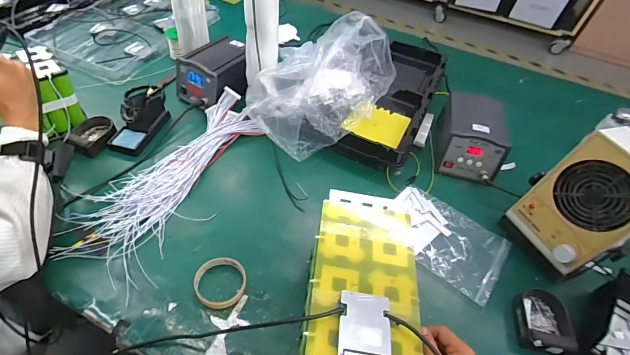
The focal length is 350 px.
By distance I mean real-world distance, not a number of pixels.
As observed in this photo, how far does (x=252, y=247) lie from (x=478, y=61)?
0.914 meters

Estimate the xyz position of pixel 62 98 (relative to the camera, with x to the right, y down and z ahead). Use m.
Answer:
(-0.513, -0.160, 0.685)

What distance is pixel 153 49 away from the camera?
3.255 feet

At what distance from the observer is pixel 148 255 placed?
58.7 cm

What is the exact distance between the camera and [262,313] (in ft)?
1.821

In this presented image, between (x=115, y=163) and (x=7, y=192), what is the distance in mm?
249

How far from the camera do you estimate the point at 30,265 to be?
0.490m

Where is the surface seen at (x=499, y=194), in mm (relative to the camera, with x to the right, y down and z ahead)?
(383, 36, 759)

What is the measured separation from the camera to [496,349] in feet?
1.845

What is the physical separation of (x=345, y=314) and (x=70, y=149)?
1.811 feet

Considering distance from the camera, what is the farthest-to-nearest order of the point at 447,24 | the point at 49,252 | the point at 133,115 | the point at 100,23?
1. the point at 447,24
2. the point at 100,23
3. the point at 133,115
4. the point at 49,252

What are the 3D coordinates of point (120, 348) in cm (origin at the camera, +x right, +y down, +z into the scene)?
(-28.8, 25.2, 49.4)

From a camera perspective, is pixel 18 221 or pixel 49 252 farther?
pixel 49 252

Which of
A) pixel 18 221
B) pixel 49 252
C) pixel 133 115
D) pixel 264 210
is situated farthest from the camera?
pixel 264 210

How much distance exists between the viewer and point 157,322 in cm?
52.0

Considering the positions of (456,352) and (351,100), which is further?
(351,100)

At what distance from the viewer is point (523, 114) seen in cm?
107.3

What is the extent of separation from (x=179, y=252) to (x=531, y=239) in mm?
640

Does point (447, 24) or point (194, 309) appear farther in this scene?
point (447, 24)

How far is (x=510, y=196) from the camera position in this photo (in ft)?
2.447

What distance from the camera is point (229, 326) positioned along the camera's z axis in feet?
1.750

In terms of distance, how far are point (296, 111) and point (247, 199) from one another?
24.5cm

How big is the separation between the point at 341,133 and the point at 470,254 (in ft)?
1.129
